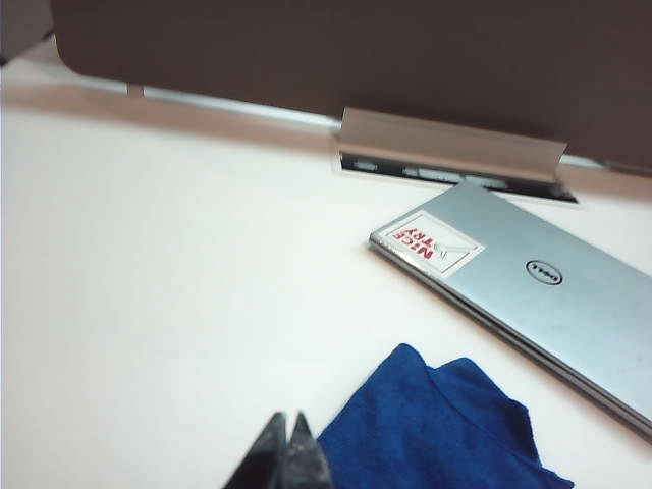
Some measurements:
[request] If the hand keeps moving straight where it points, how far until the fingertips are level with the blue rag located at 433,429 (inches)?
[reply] 6.5 inches
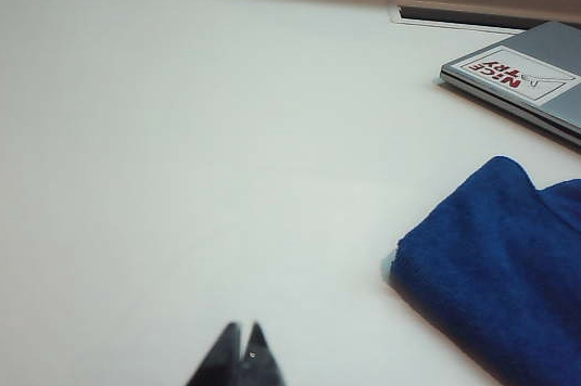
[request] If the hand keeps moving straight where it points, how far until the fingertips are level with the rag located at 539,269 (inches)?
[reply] 5.4 inches
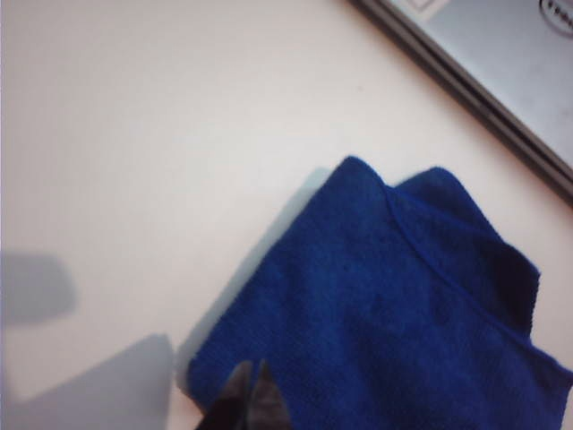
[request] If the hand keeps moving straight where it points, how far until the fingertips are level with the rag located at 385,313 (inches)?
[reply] 2.9 inches
